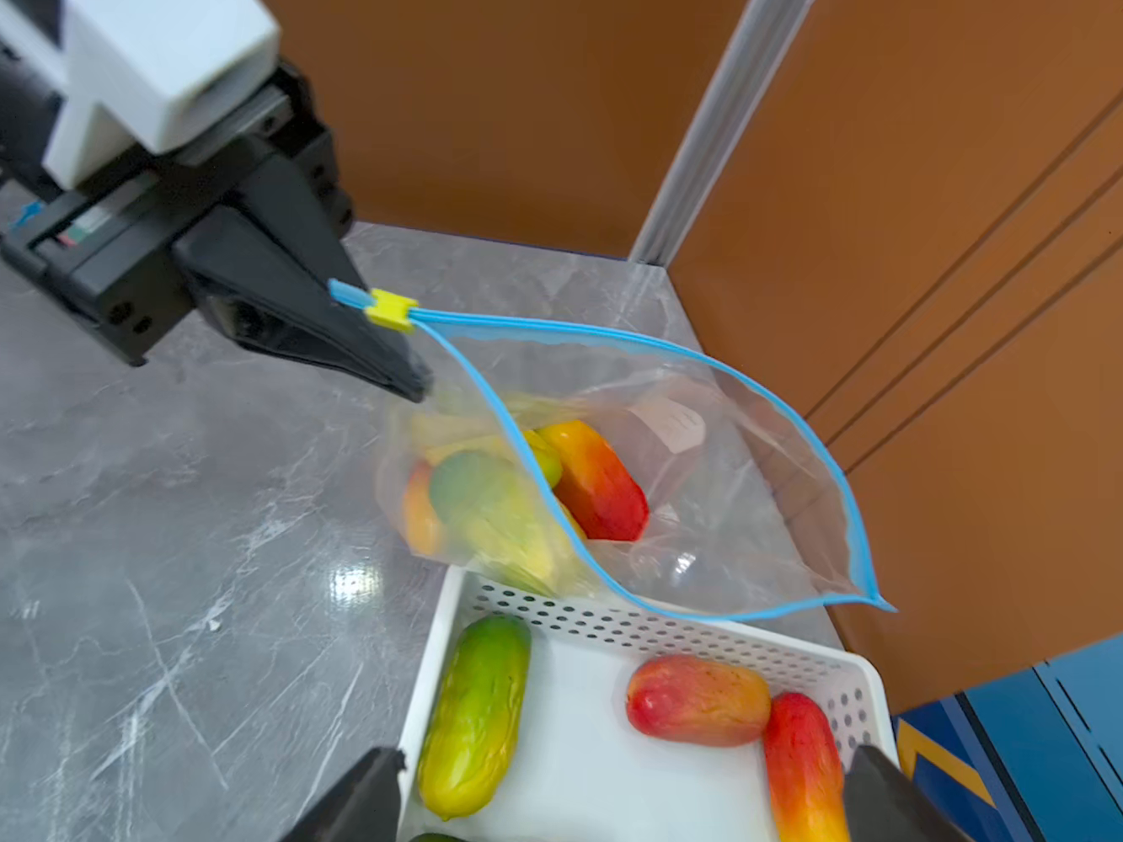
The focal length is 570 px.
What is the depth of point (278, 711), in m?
0.348
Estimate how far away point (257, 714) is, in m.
0.342
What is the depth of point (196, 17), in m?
0.114
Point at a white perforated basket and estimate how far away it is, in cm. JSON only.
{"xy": [660, 810], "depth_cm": 40.5}
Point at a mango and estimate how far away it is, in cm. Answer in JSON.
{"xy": [700, 701], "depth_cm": 40.8}
